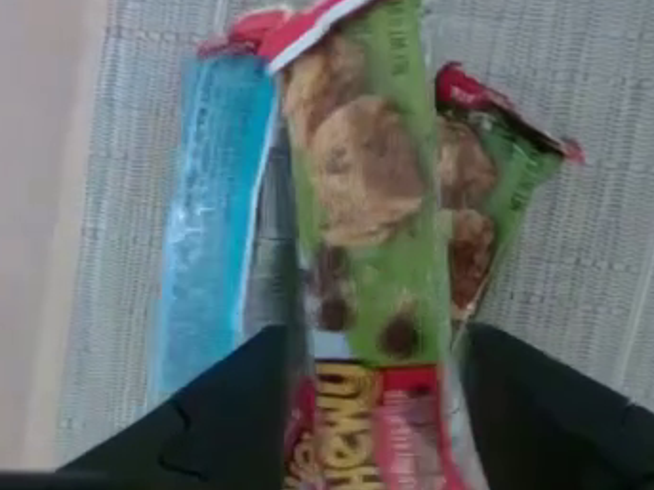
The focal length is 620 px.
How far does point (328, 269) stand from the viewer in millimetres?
119

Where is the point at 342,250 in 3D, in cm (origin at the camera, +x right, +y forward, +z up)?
(0.3, 11.9, -0.1)

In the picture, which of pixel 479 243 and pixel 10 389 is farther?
pixel 10 389

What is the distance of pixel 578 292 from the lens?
0.15m

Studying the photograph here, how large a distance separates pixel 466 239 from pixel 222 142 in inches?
2.39

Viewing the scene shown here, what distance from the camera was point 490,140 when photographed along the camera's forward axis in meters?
0.14

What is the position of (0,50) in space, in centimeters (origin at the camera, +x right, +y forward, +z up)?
(-9.0, 16.6, 5.4)

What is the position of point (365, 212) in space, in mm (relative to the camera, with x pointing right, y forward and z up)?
(7, 118, 6)

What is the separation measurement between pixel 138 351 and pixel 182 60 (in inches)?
3.07

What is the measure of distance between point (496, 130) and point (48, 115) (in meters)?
0.12

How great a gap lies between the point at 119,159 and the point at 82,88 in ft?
0.07

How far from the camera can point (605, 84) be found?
14.9 centimetres

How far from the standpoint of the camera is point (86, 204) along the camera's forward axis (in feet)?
0.54

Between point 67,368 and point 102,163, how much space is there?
0.06 m

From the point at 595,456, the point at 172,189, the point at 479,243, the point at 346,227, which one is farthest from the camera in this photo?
the point at 172,189

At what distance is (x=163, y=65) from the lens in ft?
0.53

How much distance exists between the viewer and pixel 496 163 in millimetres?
138

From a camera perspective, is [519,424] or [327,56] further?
[327,56]

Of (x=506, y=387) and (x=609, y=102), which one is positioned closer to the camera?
(x=506, y=387)

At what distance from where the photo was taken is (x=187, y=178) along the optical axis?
147 mm

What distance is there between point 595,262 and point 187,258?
3.87 inches

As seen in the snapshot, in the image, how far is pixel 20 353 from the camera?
0.17 meters

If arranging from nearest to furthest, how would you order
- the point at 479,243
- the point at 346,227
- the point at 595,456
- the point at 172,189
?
the point at 595,456 < the point at 346,227 < the point at 479,243 < the point at 172,189
